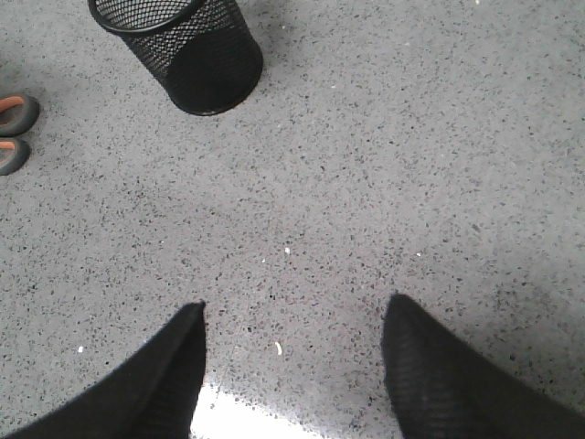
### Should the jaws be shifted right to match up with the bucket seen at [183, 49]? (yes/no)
No

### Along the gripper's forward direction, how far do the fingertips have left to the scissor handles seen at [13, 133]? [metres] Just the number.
0.293

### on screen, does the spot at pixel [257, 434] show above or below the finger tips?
Below

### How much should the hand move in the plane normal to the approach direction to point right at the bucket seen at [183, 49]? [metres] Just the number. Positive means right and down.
[-0.070, -0.066]

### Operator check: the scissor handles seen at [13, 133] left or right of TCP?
left

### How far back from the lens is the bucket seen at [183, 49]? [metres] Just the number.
0.289

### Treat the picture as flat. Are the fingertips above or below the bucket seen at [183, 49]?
Below

